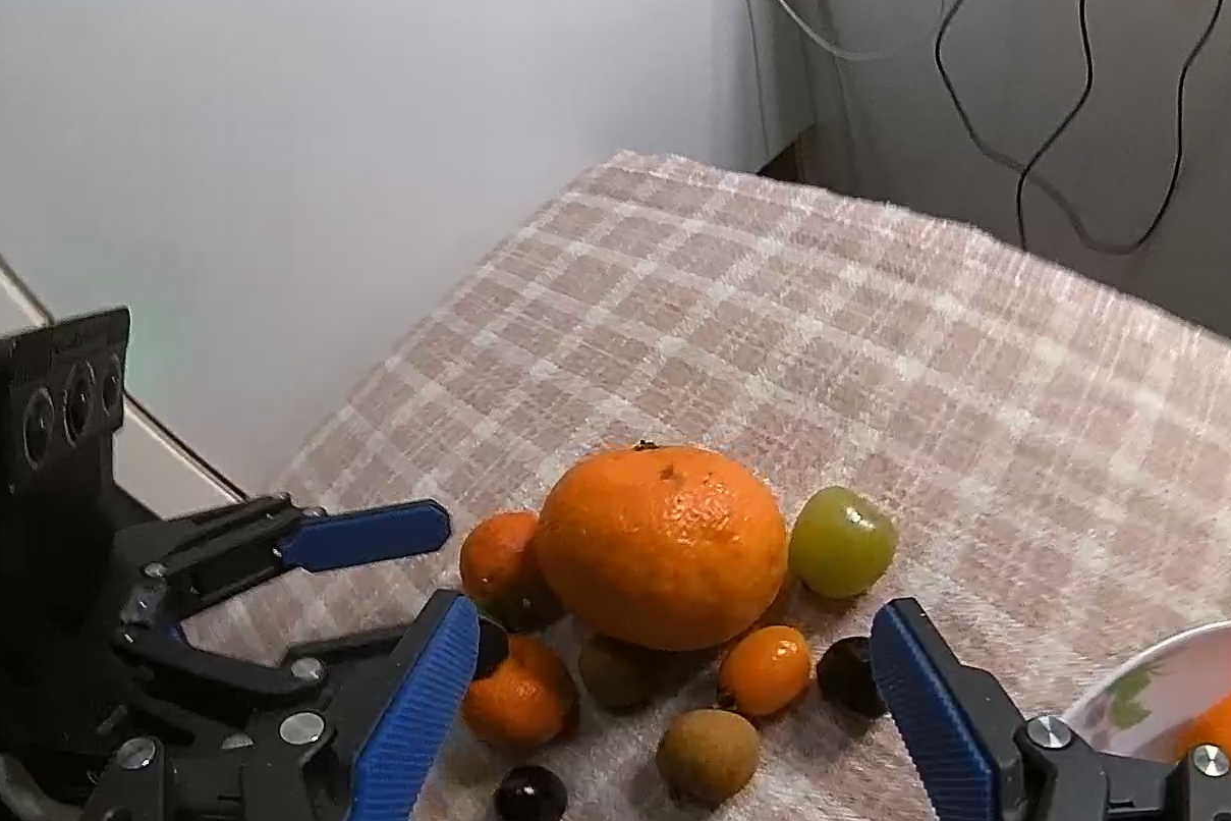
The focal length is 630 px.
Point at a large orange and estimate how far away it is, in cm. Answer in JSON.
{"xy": [662, 547], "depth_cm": 15.6}
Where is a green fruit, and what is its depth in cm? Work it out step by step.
Pixel: (843, 542)
Opposite edges: (811, 589), (869, 502)
Size in pixels = sqrt((869 - 811)**2 + (589 - 502)**2) = 105 px
Real size ~ 3.2 cm
Depth = focal length * real size / size in pixels = 630 * 3.2 / 105 = 19.2 cm
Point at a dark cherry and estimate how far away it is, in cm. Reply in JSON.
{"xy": [532, 800], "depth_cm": 16.3}
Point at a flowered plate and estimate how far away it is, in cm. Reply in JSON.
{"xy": [1136, 712], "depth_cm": 12.1}
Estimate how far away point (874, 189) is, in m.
0.608
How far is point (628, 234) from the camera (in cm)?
33.8
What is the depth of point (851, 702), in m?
0.162
